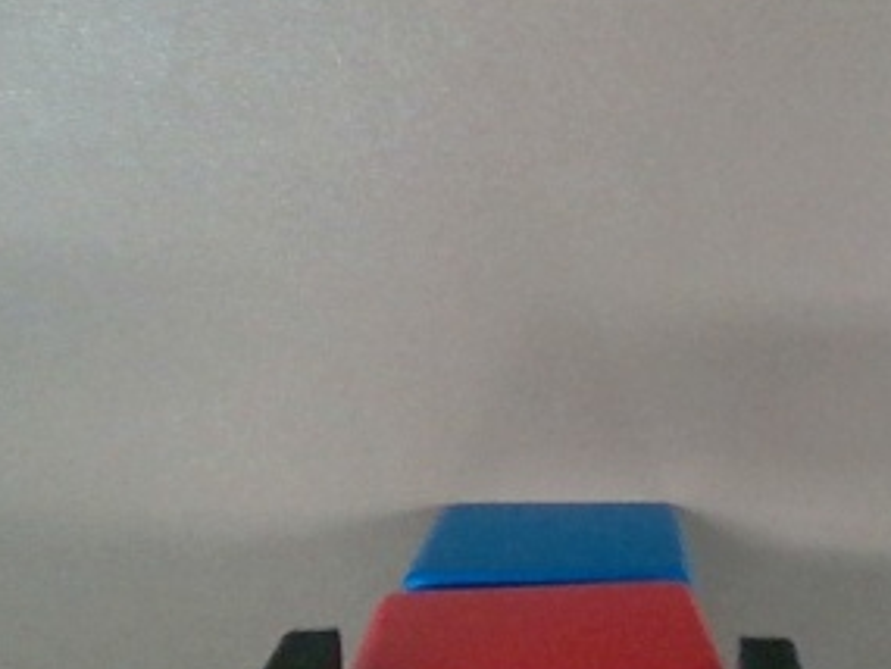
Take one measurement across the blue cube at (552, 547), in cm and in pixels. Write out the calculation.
Actual size ≈ 4.8 cm
Edge pixels: (420, 547), (683, 547)
Apparent size = 683 - 420 = 263 px
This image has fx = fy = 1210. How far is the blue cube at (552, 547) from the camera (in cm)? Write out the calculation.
Distance from the camera = focal length * actual size / apparent size = 1210 * 4.8 / 263 = 22.1 cm
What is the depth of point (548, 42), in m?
0.24
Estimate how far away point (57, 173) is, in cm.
24.0
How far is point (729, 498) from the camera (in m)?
0.24
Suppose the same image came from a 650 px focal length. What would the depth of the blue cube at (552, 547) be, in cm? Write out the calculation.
Distance from the camera = focal length * actual size / apparent size = 650 * 4.8 / 263 = 11.9 cm
